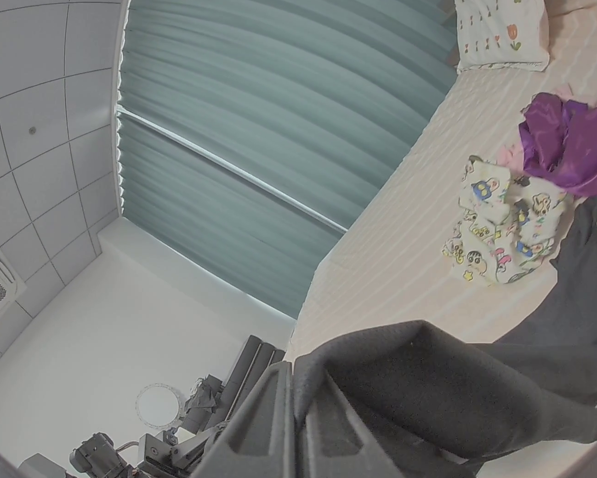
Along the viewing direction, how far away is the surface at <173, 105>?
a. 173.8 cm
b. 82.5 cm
a
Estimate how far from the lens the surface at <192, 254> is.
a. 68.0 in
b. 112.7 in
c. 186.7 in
b
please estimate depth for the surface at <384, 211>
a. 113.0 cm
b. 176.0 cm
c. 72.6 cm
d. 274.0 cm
a
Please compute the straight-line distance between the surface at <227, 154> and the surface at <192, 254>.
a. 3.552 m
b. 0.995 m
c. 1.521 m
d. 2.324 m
c
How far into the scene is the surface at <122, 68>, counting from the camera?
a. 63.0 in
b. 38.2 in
a
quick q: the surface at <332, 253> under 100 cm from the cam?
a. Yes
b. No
b
